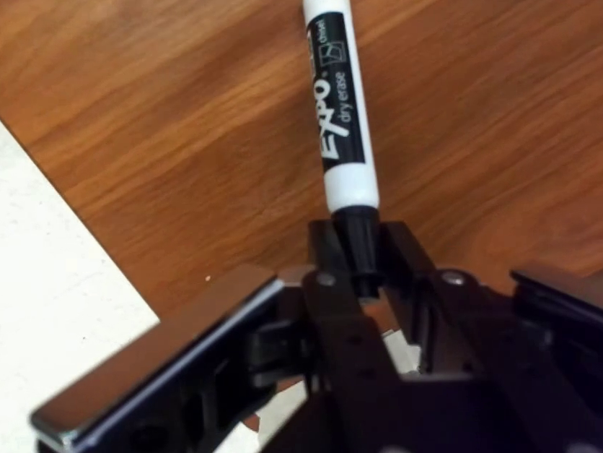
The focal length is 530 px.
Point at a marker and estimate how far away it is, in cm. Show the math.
Position in the image: (351, 190)
Edges: (319, 133), (368, 127)
Size in the image = sqrt((368 - 319)^2 + (133 - 127)^2) = 49 px
Real size: about 1.6 cm
Depth = focal length * real size / size in the image = 530 * 1.6 / 49 = 17.3 cm
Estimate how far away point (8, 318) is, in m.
1.115
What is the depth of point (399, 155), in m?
0.234
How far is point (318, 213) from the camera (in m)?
0.245
